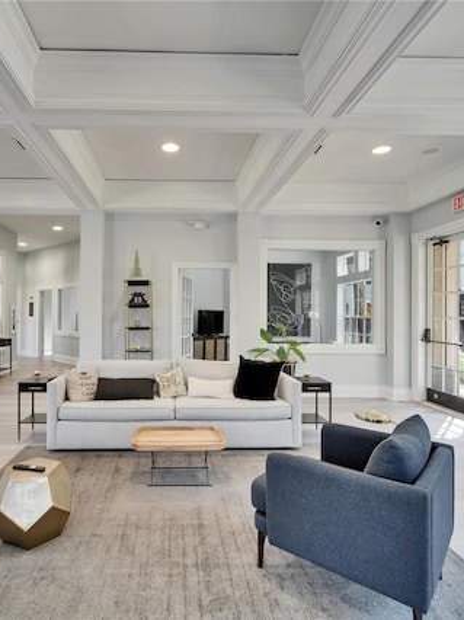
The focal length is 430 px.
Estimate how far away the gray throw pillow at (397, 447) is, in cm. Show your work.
Edges: (419, 415), (383, 478)
Physical span: about 31.4 cm
Span in the image = sqrt((419 - 383)^2 + (478 - 415)^2) = 73 px
Depth = focal length * physical span / span in the image = 430 * 31.4 / 73 = 185.0 cm
